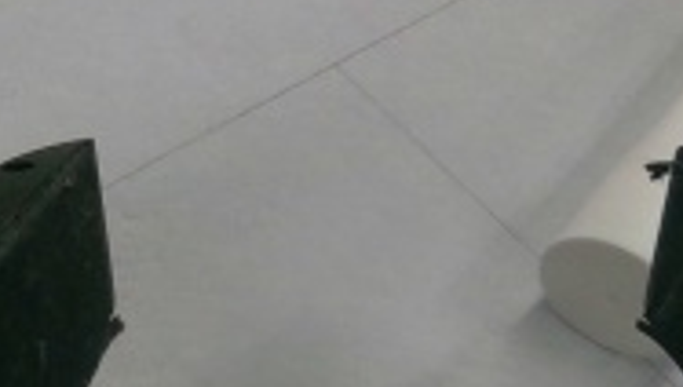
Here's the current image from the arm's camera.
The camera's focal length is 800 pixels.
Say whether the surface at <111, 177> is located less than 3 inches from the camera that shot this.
No.
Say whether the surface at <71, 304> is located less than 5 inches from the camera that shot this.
Yes.
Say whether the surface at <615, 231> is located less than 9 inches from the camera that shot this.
Yes.
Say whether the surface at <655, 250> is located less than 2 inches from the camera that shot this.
No.
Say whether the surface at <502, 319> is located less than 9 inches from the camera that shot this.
Yes.
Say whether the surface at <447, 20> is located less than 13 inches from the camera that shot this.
Yes.
